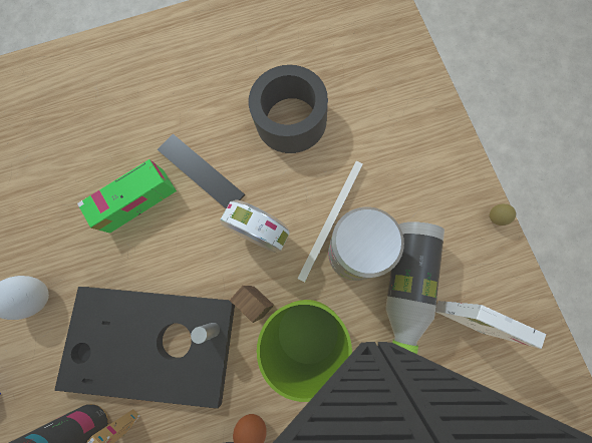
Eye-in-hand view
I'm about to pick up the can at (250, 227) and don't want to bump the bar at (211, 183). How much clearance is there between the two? 2.5 cm
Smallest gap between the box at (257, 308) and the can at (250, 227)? 5.3 cm
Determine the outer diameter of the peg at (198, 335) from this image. 1.9 cm
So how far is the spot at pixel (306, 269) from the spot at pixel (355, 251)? 11.4 cm
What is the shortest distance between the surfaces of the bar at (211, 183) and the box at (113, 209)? 1.7 cm
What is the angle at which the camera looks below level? 75 deg
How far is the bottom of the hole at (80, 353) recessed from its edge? 1.1 cm
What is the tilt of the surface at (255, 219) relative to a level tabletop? 11 deg
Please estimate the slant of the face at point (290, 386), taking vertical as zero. 0 deg
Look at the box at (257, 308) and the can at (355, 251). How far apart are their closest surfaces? 9.4 cm
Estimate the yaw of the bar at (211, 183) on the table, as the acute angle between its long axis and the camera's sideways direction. 41 deg
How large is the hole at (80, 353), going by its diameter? 2.6 cm
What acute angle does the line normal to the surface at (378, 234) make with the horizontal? 90 deg
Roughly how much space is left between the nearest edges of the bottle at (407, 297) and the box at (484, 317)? 1.3 cm
